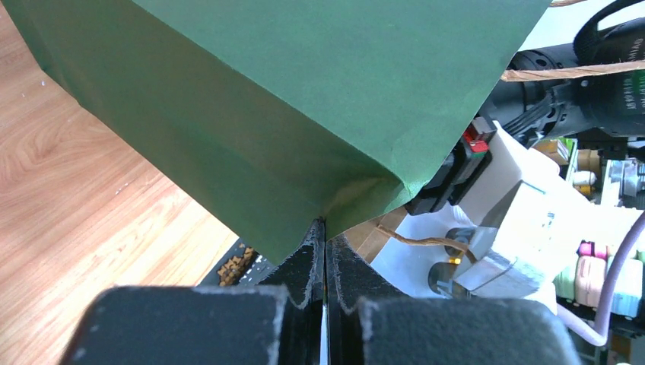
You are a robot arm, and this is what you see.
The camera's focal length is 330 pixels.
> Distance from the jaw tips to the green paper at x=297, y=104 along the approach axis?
0.9 cm.
